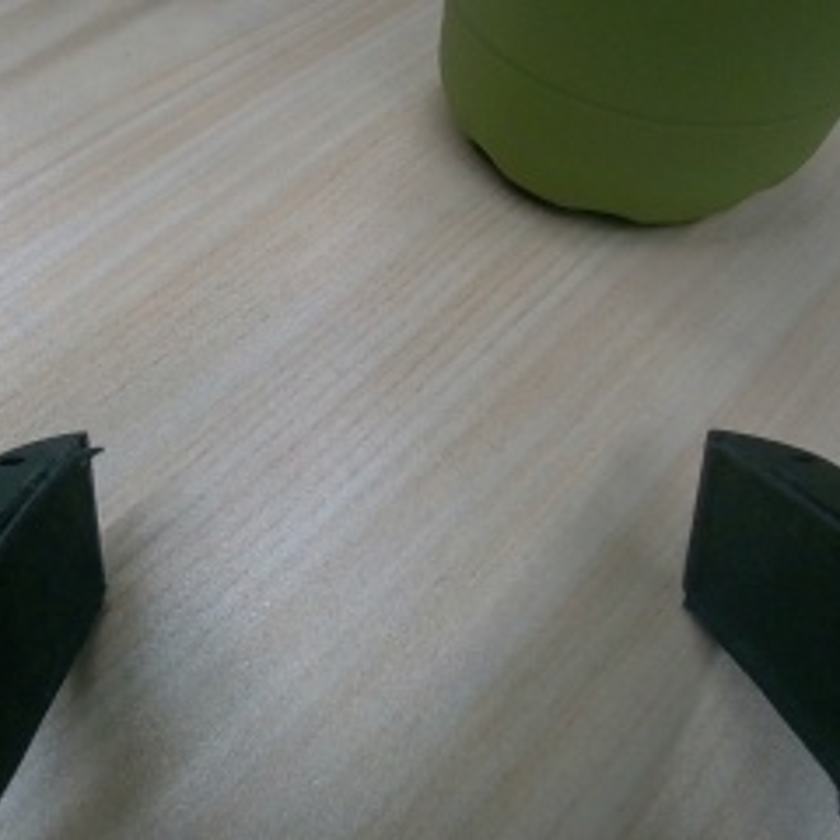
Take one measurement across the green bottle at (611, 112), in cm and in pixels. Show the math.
Real size ≈ 5.9 cm
Edge pixels: (456, 112), (838, 112)
Size in the image = 838 - 456 = 382 px
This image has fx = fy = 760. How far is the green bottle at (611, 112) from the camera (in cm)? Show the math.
Distance from the camera = focal length * real size / size in the image = 760 * 5.9 / 382 = 11.7 cm
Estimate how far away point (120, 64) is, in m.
0.16
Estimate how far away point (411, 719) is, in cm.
9.5
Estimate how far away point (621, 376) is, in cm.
12.1
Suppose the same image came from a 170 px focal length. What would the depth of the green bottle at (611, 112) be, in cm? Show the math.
Distance from the camera = focal length * real size / size in the image = 170 * 5.9 / 382 = 2.6 cm
